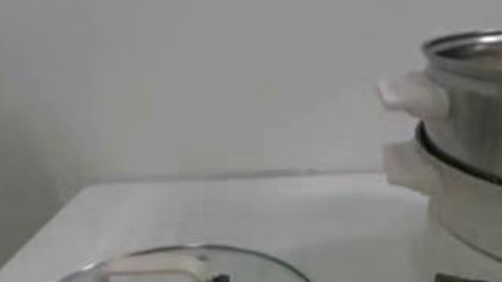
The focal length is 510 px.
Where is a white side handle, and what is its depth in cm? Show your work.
Location: (412, 94)
Edge pixels: (379, 95), (446, 95)
Span in pixels = 446 - 379 = 67 px
Physical span ~ 4.8 cm
Distance from the camera = focal length * physical span / span in pixels = 510 * 4.8 / 67 = 36.5 cm
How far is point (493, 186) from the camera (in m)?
0.322
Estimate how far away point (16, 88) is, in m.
0.710
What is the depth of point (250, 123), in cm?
73.7
